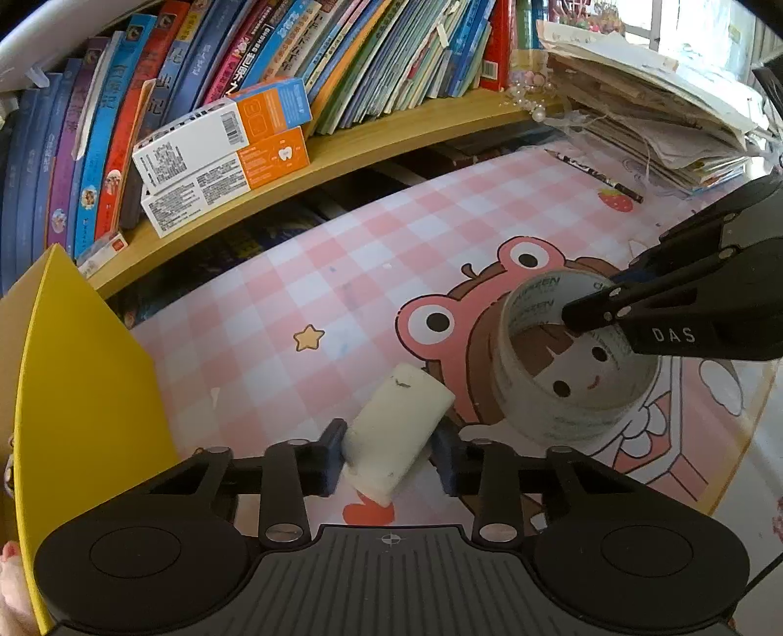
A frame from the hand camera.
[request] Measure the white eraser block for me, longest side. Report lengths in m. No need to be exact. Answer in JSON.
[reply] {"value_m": 0.05}
